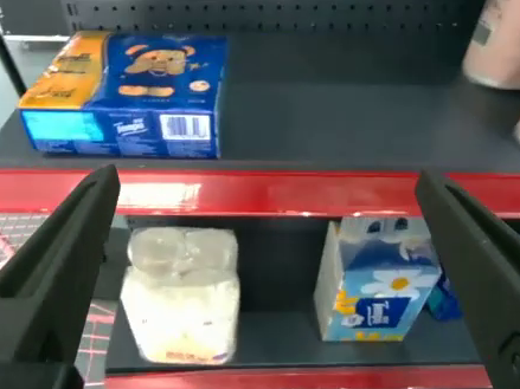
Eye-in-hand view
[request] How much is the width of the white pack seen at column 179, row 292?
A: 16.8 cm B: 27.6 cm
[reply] A
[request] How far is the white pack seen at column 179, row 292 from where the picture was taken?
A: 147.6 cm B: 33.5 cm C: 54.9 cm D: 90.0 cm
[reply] C
